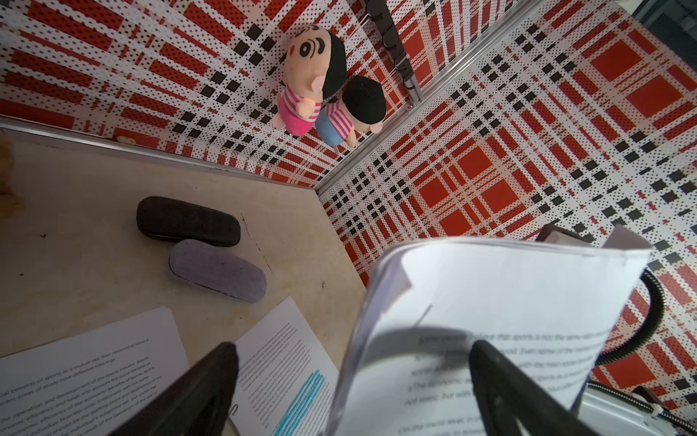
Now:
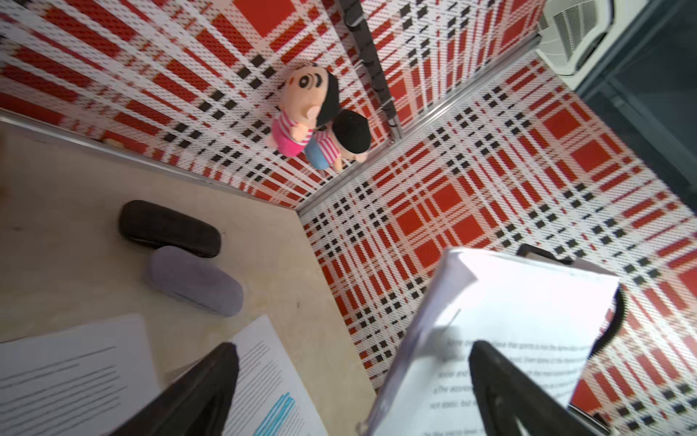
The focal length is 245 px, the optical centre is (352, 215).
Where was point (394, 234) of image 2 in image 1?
[417, 207]
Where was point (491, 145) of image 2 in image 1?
[526, 97]
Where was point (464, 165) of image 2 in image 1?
[494, 124]
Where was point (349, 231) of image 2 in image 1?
[370, 207]
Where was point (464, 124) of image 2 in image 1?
[493, 76]
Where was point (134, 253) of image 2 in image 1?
[156, 249]
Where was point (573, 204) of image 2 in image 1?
[628, 157]
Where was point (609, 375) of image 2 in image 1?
[666, 347]
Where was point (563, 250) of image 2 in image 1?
[614, 211]
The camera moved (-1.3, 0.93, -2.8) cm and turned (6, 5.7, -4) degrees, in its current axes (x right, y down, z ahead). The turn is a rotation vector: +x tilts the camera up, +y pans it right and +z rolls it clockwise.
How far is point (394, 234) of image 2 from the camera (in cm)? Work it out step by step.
In image 1: (417, 207)
Lens distortion: small
Corrected for the turn = (417, 207) rotated by (-6, -5.7, 4) degrees = (391, 236)
Parallax in x = 391 - 394 = -3 px, too small to triangulate
Depth by eye ~ 85.4 cm
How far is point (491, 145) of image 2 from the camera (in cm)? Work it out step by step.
In image 1: (526, 97)
Lens distortion: small, but non-square pixels can throw off triangulation
Depth by eye ~ 77.6 cm
